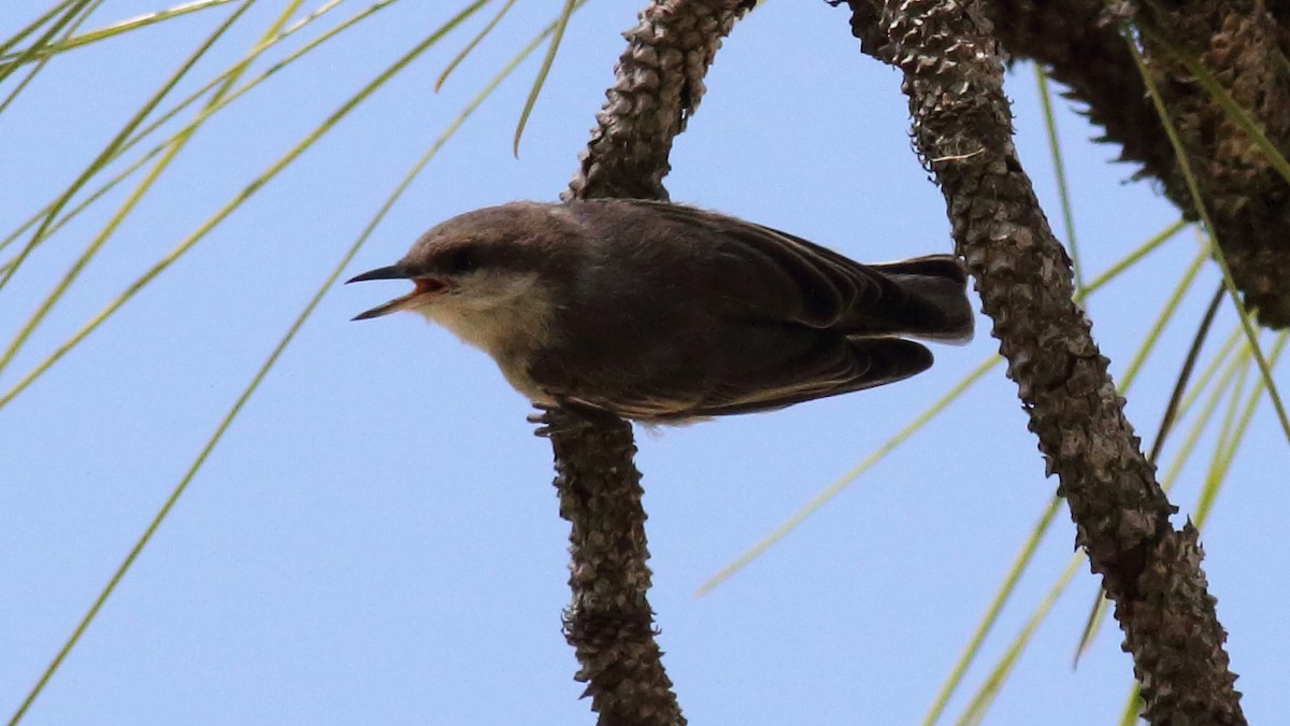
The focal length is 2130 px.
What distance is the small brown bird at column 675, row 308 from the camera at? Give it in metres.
Approximately 0.353 m.

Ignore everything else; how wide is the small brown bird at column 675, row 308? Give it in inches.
Approximately 1.4 in.

